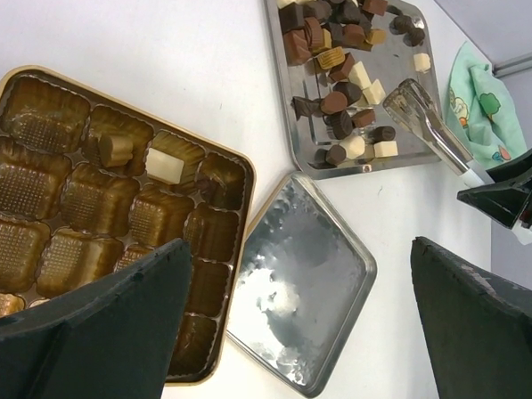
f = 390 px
Where's the cream cube relative to the claw, left or right? Left.
From this vantage point, how far off is the cream cube in millimetres? 303mm.
How far do I need to slide sideways to line up with the light-brown round in millimetres? Left 134mm.
How far does the hand need to go straight ahead to be even with the light-brown round in millimetres? 123mm.
